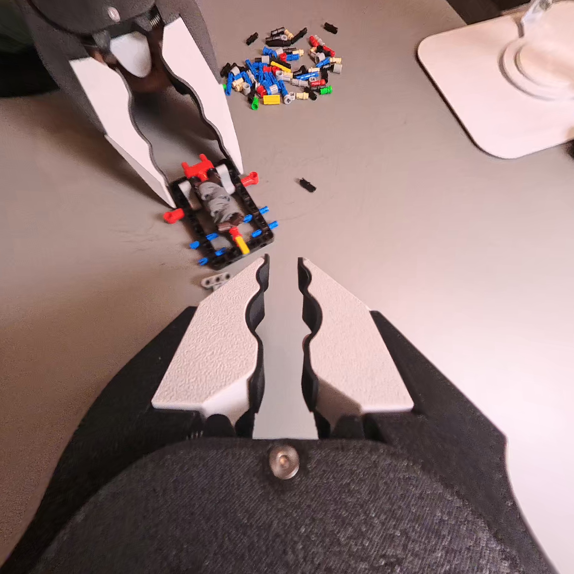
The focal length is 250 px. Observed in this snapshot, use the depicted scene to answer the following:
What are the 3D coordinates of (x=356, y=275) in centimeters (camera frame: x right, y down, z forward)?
(5.7, -1.0, 21.0)

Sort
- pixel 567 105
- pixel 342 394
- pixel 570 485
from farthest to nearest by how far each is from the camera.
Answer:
pixel 567 105 > pixel 570 485 > pixel 342 394

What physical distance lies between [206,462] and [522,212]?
0.993 feet

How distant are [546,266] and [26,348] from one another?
0.418 metres

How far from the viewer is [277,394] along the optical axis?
18.6cm

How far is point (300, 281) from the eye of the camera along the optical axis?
13.1 cm

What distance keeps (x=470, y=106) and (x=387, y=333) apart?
299 mm

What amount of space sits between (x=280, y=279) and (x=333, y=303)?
4.46 inches

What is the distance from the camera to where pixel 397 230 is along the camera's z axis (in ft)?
0.723

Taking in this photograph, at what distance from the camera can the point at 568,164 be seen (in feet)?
0.786

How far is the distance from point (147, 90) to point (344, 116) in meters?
0.182

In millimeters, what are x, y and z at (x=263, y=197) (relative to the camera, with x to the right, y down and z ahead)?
(-21, -81, 227)

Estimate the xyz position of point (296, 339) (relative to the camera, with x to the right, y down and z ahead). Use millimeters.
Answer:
(7, 40, 196)

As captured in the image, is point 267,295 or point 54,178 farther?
point 54,178

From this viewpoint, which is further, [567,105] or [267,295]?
[567,105]

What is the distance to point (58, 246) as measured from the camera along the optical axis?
212 mm

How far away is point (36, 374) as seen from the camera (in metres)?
0.186

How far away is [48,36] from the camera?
148mm

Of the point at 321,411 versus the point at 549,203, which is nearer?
the point at 321,411

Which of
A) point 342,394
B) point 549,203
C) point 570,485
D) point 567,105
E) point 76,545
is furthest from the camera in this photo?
point 567,105

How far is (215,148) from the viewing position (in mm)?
240

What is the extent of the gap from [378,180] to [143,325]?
23.7 centimetres

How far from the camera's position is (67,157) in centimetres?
23.5
